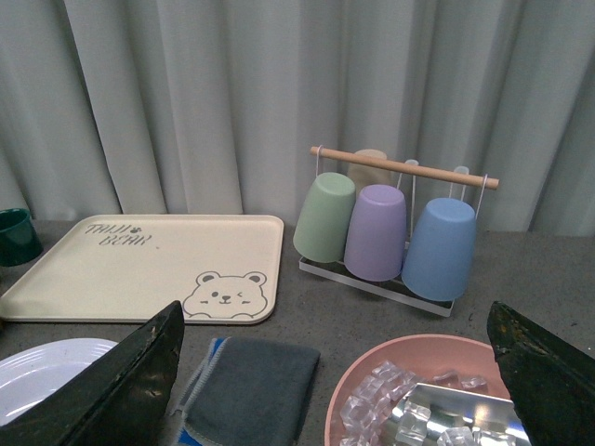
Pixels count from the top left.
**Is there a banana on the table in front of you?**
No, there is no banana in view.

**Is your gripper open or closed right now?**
My gripper is open, with its two fingers spread apart.

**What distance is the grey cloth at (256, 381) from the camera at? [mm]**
383 millimeters

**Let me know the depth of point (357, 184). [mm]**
548 millimeters

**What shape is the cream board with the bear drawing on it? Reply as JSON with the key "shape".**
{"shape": "rectangle with rounded corners"}

